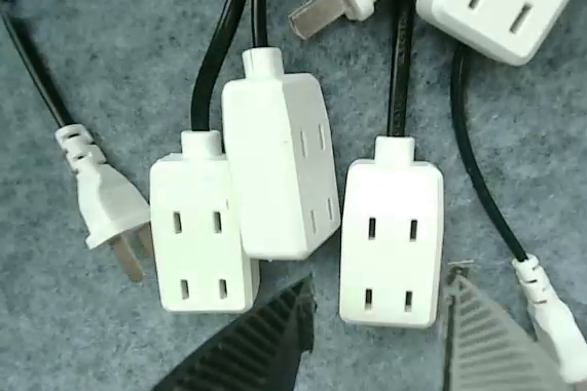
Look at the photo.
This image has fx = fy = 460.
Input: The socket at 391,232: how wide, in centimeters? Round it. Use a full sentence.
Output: Width-wise, the socket at 391,232 comes in at 3 cm.
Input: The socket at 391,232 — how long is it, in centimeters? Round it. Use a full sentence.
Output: Along its longest axis, the socket at 391,232 measures 6 cm.
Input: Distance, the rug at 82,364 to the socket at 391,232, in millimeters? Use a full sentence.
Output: The rug at 82,364 and the socket at 391,232 are 136 mm apart.
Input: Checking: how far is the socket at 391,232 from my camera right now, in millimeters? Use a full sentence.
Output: The depth of the socket at 391,232 is 135 mm.
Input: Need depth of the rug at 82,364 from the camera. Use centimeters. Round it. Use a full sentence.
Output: The range from the camera to the rug at 82,364 is 18 cm.
